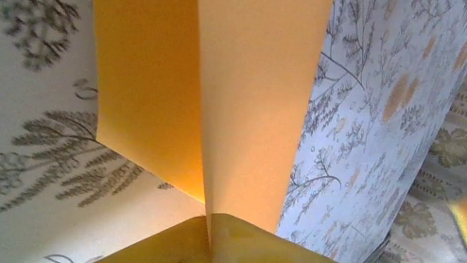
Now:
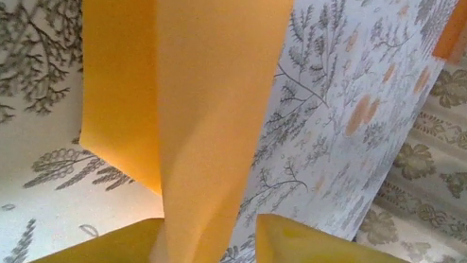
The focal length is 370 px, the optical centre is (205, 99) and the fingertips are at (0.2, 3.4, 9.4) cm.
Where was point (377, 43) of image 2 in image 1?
[418, 11]
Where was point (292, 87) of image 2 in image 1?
[323, 63]
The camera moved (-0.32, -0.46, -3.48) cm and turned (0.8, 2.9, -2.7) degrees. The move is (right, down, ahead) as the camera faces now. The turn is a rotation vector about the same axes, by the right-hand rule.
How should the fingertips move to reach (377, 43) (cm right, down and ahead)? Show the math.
Match in image 1: (418, 11)
Lens distortion: small
Corrected for the turn = (418, 11) rotated by (-0.8, -2.9, 2.7) degrees = (397, 28)
Disparity in x = 397 − 377 = 20 px
Pixels from centre = 397 − 205 = 192 px
Depth = (focal length × move right − pixels from centre × move ahead) / disparity = (370 × (-0.32) − 192 × (-3.48)) / 20 = (-118.4 − (-668.16)) / 20 = 549.76 / 20 = 27.5 cm
Right of the camera = (x − centre x) × depth / focal length = (377 − 205) × 27.5 / 370 = 12.8 cm
Down from the camera = (y − centre y) × depth / focal length = (43 − 99) × 27.5 / 370 = -4.2 cm
Offset = (right, down, depth) − fingertips = (12.8, -4.2, 27.5) − (0.2, 3.4, 9.4) = (12.6, -7.6, 18.1) cm
If I closed now, would that point be between the fingertips? no
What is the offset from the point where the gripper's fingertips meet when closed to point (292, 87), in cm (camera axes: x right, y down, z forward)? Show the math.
Match in image 1: (323, 63)
Lens distortion: small
Corrected for the turn = (323, 63) rotated by (-0.8, -2.9, 2.7) degrees = (304, 74)
Disparity in y = 74 − 87 = -13 px
Pixels from centre = 74 − 99 = -25 px
Depth = (focal length × move down − pixels from centre × move ahead) / disparity = (370 × (-0.46) − (-25) × (-3.48)) / (-13) = (-170.2 − 87) / (-13) = -257.2 / (-13) = 19.8 cm
Right of the camera = (x − centre x) × depth / focal length = (292 − 205) × 19.8 / 370 = 4.7 cm
Down from the camera = (y − centre y) × depth / focal length = (87 − 99) × 19.8 / 370 = -0.6 cm
Offset = (right, down, depth) − fingertips = (4.7, -0.6, 19.8) − (0.2, 3.4, 9.4) = (4.5, -4.0, 10.4) cm
If I closed now, would that point be between the fingertips? no
